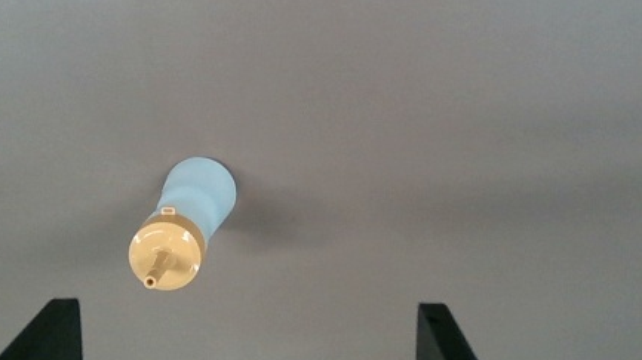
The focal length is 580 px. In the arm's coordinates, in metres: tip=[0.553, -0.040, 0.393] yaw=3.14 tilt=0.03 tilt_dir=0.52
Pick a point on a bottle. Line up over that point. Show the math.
Bottle: at (183, 225)
Spot straight below the gripper: (286, 114)
Error right in the image ≈ -0.071 m
Error up in the image ≈ -0.058 m
Image right, in the arm's axes = (cos(yaw), sin(yaw)) = (cos(3.14), sin(3.14)) = (-1.000, 0.002)
Image up, in the arm's axes = (-sin(yaw), cos(yaw)) = (-0.002, -1.000)
Move = error right · image right + error up · image up = -0.071 · (-1.000, 0.002) + (-0.058) · (-0.002, -1.000) = (0.071, 0.058) m
New position = tip + move = (0.553, -0.040) + (0.071, 0.058) = (0.624, 0.018) m
Length of the move = √(0.071² + 0.058²) = 0.092 m
Already lined up (within 0.02 m)? 0.092 ≥ 0.02, so no
